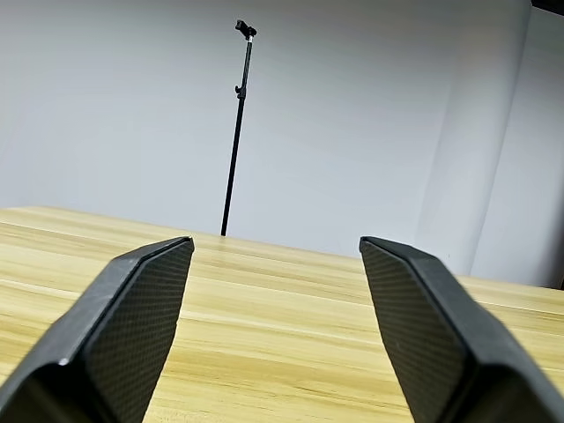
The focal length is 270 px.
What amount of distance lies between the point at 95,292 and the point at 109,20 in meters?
1.881

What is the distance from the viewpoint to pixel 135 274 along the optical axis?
66mm

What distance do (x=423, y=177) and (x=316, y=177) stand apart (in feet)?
2.056

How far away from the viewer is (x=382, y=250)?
0.082 meters

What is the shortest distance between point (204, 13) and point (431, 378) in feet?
5.882

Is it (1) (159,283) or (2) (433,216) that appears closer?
(1) (159,283)

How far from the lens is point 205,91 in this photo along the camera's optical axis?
4.686 feet

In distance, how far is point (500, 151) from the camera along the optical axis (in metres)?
1.554

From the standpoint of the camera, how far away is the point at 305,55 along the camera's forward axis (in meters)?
1.431

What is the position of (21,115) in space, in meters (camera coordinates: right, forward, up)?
(-1.388, 1.406, 0.601)

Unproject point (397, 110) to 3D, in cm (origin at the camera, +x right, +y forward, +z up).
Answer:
(64.9, 149.1, 65.0)

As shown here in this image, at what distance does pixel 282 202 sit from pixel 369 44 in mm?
960

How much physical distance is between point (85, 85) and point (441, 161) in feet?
6.532

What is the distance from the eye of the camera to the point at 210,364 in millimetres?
241

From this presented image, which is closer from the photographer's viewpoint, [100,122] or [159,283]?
[159,283]

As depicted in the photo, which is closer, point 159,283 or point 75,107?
point 159,283

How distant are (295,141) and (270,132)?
145mm

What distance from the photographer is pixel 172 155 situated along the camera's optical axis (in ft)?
4.809

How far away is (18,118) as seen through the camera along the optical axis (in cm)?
140.8

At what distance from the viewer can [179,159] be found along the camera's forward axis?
1470 mm

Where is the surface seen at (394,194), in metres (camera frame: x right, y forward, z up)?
(0.663, 1.570, 0.194)
